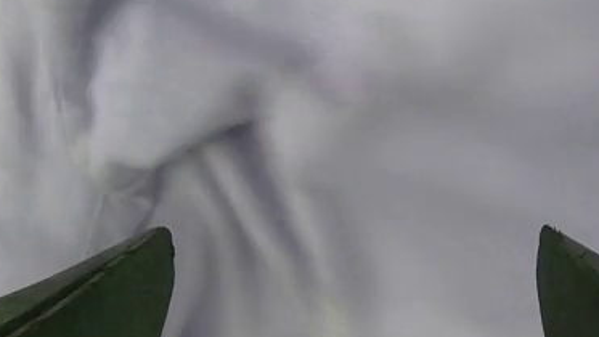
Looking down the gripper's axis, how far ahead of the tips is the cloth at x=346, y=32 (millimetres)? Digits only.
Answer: 109
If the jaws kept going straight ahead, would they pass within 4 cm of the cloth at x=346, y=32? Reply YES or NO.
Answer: YES
